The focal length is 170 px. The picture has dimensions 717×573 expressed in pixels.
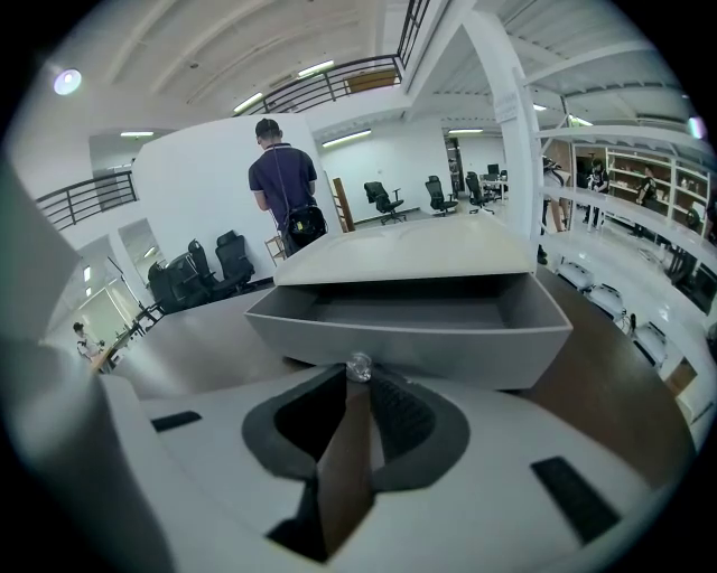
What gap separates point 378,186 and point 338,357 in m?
4.47

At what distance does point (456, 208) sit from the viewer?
4106mm

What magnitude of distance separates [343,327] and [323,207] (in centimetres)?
224.0

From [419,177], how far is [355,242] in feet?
16.23

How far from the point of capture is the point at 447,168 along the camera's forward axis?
12.391 feet

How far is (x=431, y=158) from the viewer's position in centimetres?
367.4

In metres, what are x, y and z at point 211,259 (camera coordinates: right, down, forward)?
(-2.527, -0.405, 2.362)

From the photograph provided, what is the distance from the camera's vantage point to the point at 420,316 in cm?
14.9

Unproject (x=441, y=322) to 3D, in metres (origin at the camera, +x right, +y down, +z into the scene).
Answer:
(0.075, 0.036, 0.138)

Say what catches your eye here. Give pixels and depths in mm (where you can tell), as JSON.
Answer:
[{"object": "empty drawer", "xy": [448, 336], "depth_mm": 89}, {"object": "small clear knob", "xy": [359, 367]}, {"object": "person", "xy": [286, 190], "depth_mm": 962}]

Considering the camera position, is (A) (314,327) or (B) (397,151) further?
(B) (397,151)

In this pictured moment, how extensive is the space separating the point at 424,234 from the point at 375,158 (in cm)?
479.6

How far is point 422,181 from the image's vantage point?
13.124 ft

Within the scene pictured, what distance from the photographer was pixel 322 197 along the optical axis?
2.00m

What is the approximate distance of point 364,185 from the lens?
378.8 cm

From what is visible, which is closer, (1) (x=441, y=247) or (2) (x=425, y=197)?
(1) (x=441, y=247)

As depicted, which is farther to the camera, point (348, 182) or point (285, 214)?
point (348, 182)

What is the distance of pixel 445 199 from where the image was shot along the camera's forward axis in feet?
13.30
